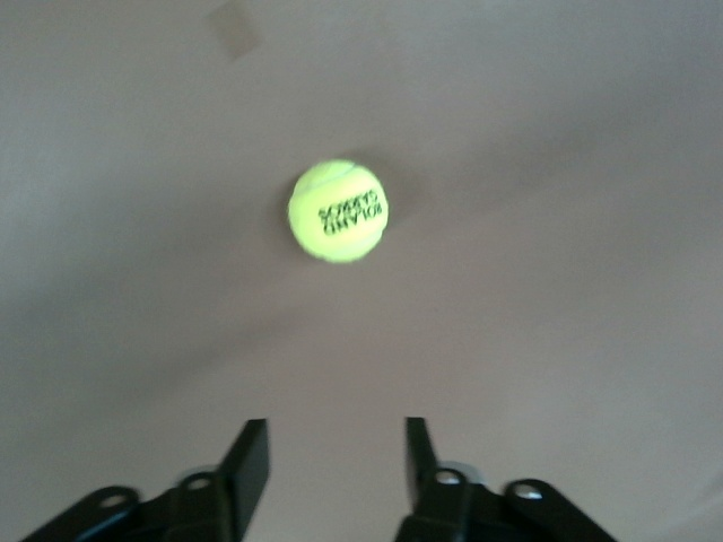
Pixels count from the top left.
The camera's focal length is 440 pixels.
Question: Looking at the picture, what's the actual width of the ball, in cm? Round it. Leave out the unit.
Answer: 7

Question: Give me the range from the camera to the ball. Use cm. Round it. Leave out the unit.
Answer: 28

